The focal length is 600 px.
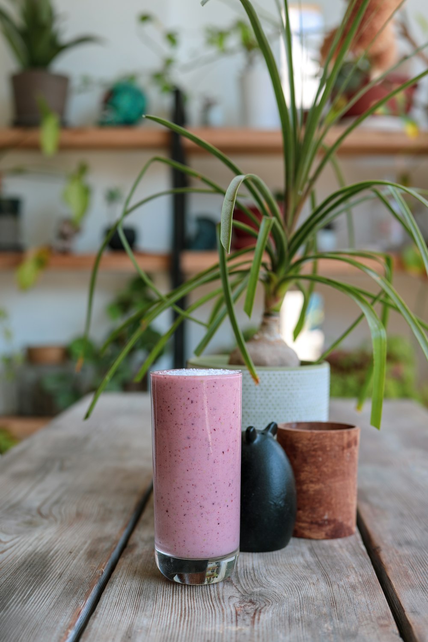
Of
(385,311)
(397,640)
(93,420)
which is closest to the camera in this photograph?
(397,640)

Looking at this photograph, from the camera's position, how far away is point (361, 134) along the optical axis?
7.78 feet

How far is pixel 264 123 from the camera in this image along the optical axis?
244 centimetres

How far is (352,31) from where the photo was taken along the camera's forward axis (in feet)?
1.98

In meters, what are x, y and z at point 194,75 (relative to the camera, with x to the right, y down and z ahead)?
(-0.09, -1.14, 2.79)

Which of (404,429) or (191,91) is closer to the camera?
(404,429)

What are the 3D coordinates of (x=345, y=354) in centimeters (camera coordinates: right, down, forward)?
(50, 13, 231)

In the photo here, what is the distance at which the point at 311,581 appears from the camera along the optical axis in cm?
47

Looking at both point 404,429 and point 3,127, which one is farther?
point 3,127

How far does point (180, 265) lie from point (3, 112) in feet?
3.96

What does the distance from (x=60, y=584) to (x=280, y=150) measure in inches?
89.3

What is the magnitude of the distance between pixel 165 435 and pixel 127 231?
2073mm

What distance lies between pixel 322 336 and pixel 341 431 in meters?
2.18

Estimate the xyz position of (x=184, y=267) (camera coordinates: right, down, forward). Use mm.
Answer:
(-121, -216, 2447)

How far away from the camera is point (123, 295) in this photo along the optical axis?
105 inches

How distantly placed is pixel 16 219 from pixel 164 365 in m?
0.90

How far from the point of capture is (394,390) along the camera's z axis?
2.21 metres

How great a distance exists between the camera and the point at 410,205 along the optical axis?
8.21 ft

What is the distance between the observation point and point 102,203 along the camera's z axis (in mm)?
2824

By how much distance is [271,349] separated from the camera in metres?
0.68

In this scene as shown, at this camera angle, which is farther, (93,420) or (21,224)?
(21,224)

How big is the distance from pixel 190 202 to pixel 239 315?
0.58 m

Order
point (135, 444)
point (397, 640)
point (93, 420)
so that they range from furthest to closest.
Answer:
point (93, 420) → point (135, 444) → point (397, 640)
